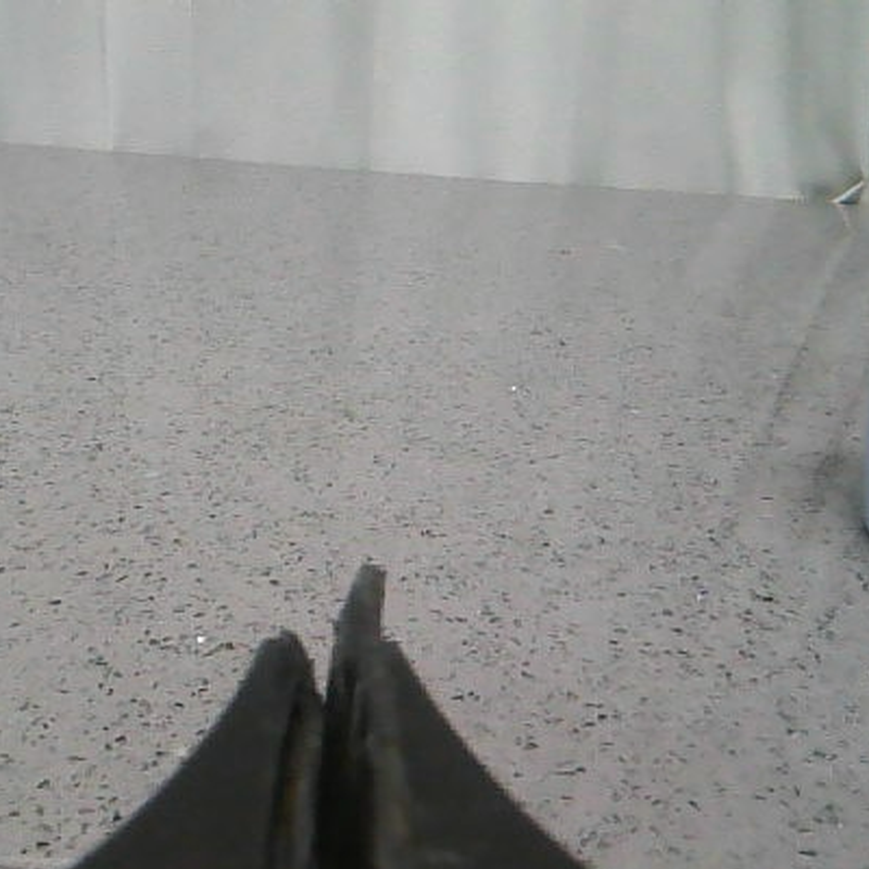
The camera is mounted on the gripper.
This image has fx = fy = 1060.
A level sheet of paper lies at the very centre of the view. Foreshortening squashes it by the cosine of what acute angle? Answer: About 65 degrees.
